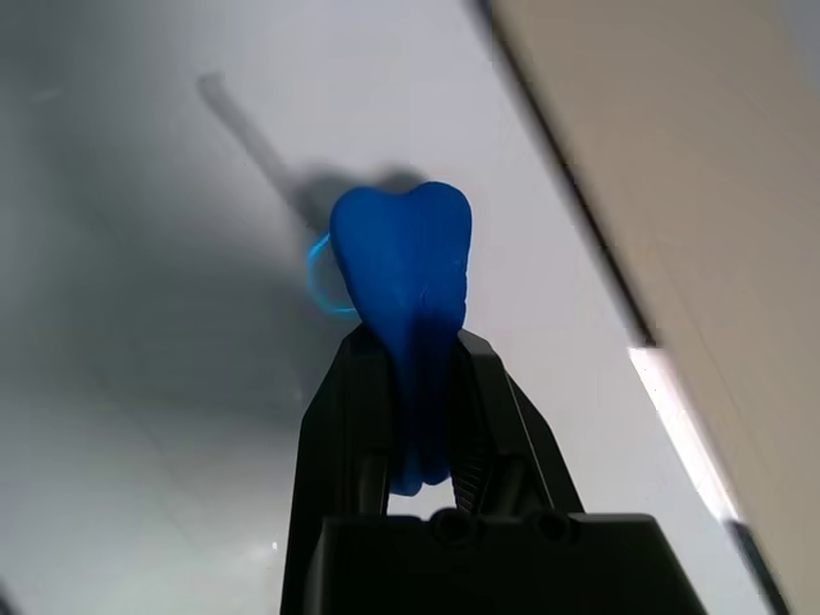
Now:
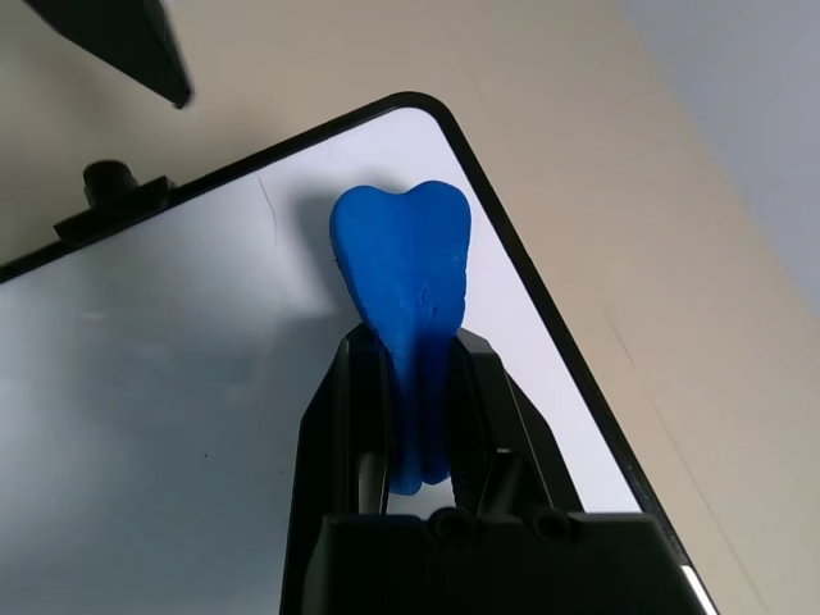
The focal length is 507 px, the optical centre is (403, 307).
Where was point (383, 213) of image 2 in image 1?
moved
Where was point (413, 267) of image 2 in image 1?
moved
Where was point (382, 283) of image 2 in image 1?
moved
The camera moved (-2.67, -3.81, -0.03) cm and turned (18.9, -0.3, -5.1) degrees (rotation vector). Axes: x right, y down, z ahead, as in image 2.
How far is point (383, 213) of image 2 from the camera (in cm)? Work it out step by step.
In image 1: it moved, so can't triangulate
Estimated depth ≈ 12.5 cm
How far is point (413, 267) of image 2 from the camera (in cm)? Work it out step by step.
In image 1: it moved, so can't triangulate
Estimated depth ≈ 12.5 cm
